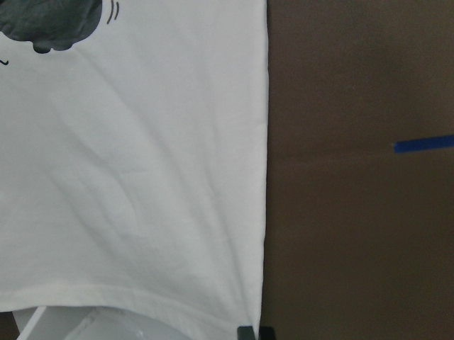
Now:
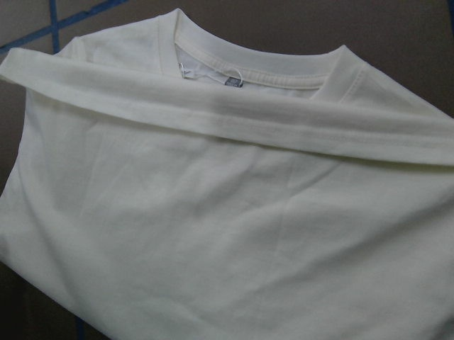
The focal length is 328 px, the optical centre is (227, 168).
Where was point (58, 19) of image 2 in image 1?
out of view
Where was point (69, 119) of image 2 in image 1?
out of view
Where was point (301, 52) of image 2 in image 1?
out of view
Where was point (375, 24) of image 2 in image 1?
out of view
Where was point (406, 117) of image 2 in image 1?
out of view
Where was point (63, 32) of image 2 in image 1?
out of view
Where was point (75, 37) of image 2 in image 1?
out of view
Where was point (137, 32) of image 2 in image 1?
out of view
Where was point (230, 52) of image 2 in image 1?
out of view
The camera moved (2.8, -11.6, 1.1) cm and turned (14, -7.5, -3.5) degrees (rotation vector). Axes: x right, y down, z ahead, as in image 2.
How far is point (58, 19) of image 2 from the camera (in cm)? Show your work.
In image 1: out of view, so can't triangulate
Estimated depth ≈ 37.8 cm
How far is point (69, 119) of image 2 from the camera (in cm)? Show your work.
In image 1: out of view, so can't triangulate
Estimated depth ≈ 36.7 cm
